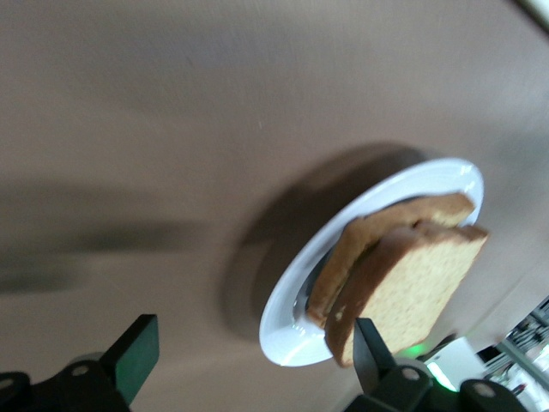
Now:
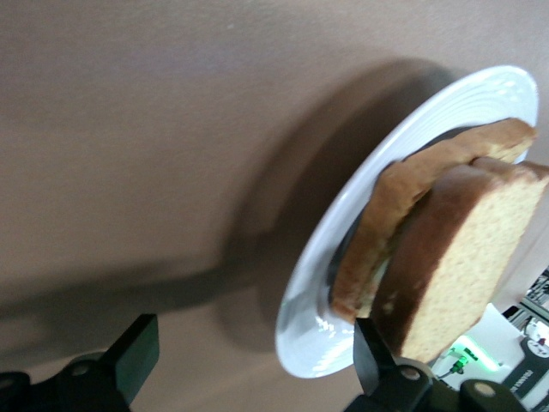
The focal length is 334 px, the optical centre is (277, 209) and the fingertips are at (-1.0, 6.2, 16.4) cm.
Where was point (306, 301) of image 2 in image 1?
[286, 305]
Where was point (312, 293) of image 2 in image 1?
[291, 300]
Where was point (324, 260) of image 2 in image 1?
[302, 277]
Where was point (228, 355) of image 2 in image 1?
[219, 336]
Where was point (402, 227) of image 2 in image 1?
[358, 262]
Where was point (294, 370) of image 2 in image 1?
[271, 356]
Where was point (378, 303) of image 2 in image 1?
[333, 312]
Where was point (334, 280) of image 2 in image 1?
[310, 292]
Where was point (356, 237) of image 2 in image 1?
[328, 263]
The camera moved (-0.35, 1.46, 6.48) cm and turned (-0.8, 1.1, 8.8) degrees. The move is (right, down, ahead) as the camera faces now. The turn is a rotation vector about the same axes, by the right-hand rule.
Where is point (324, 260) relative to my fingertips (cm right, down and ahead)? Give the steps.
Match in image 1: (302, 277)
Lens distortion: small
Without the rotation = (302, 277) rotated by (0.8, -1.1, -8.8) degrees = (305, 268)
Disparity in x = 305 - 324 = -19 px
Pixels from centre = 305 - 277 = 28 px
Depth = (focal length * move right - pixels from centre * move ahead) / disparity = (334 * (-0.35) - 28 * 6.48) / (-19) = (-116.9 - 181.44) / (-19) = -298.34 / (-19) = 15.7 cm
Right of the camera = (x - centre x) * depth / focal length = (324 - 277) * 15.7 / 334 = 2.2 cm
Down from the camera = (y - centre y) * depth / focal length = (260 - 209) * 15.7 / 334 = 2.4 cm
From the fingertips = (right, down, depth) - fingertips = (2.2, 2.4, 15.7) - (-1.0, 6.2, 16.4) = (3.2, -3.8, -0.7) cm
Between the fingers? no
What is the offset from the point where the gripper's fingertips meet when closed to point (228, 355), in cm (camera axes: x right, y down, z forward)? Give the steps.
Match in image 1: (219, 336)
Lens distortion: small
Without the rotation = (219, 336) rotated by (0.8, -1.1, -8.8) degrees = (232, 339)
Disparity in y = 339 - 355 = -16 px
Pixels from centre = 339 - 209 = 130 px
Depth = (focal length * move down - pixels from centre * move ahead) / disparity = (334 * 1.46 - 130 * 6.48) / (-16) = (487.64 - 842.4) / (-16) = -354.76 / (-16) = 22.2 cm
Right of the camera = (x - centre x) * depth / focal length = (228 - 277) * 22.2 / 334 = -3.3 cm
Down from the camera = (y - centre y) * depth / focal length = (355 - 209) * 22.2 / 334 = 9.7 cm
From the fingertips = (right, down, depth) - fingertips = (-3.3, 9.7, 22.2) - (-1.0, 6.2, 16.4) = (-2.3, 3.5, 5.8) cm
Between the fingers? no
